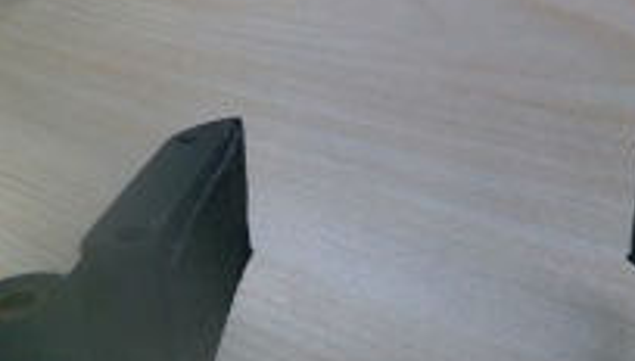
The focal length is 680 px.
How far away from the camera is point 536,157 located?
14.3 centimetres

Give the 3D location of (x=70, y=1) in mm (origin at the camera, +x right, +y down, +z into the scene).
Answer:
(-72, -53, 203)

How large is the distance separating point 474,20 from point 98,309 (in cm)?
12.3

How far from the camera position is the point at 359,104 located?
161 mm

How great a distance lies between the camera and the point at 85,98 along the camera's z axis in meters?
0.182

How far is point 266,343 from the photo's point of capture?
0.138m

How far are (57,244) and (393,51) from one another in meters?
0.090

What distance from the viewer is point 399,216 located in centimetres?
14.4

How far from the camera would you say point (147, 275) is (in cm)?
7.1

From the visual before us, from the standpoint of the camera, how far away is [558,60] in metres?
0.153

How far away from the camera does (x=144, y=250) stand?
7.0 centimetres

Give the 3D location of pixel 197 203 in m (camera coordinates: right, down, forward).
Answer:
(-0.014, 0.003, 0.082)

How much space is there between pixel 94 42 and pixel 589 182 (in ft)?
0.446

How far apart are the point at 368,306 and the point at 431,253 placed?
0.016 m

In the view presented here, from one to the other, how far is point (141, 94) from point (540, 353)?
0.378ft

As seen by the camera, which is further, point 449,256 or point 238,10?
point 238,10

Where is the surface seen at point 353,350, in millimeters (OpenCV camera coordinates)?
(7, 32, 133)

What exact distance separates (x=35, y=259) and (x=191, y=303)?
0.095m

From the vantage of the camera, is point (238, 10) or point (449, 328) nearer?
point (449, 328)

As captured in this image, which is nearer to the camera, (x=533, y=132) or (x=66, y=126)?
(x=533, y=132)

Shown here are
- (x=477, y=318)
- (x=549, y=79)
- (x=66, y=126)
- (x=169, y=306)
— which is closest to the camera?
(x=169, y=306)

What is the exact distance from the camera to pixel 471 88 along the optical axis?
155mm

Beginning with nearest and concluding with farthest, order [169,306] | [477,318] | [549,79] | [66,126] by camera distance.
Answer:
1. [169,306]
2. [477,318]
3. [549,79]
4. [66,126]
